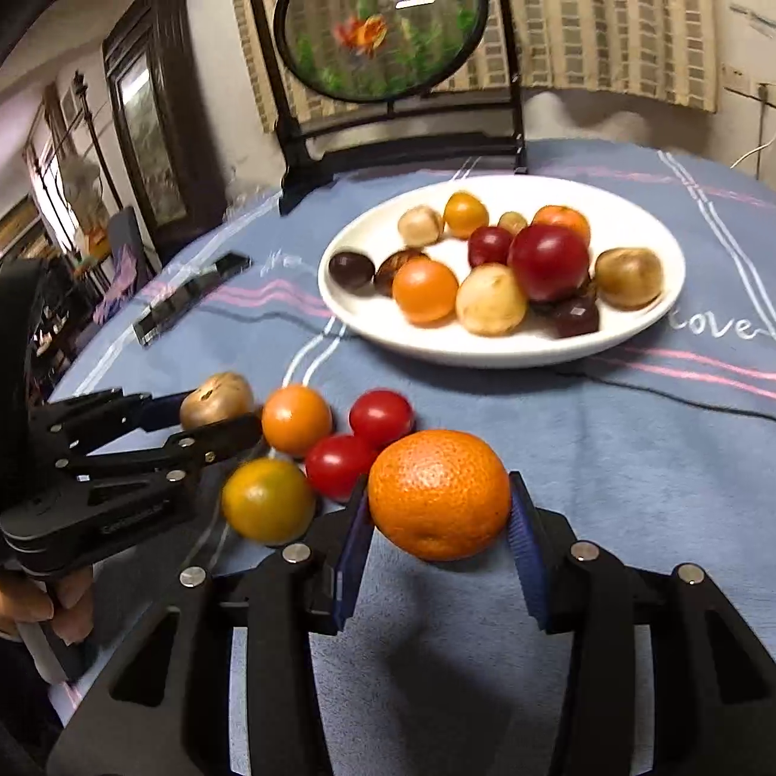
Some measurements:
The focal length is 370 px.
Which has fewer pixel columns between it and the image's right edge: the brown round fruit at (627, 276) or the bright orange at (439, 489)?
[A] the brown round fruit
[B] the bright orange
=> A
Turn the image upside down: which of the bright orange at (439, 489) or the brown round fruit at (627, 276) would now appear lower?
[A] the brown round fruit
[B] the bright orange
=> A
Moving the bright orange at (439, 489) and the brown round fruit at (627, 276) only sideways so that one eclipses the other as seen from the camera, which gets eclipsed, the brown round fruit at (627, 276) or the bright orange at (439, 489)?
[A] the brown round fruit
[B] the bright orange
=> A
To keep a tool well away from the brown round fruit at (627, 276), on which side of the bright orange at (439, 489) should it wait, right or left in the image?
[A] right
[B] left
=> B
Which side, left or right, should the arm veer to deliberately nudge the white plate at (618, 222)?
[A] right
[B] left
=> A
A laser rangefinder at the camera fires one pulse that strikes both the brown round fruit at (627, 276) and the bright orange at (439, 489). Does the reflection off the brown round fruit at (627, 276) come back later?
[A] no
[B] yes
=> B
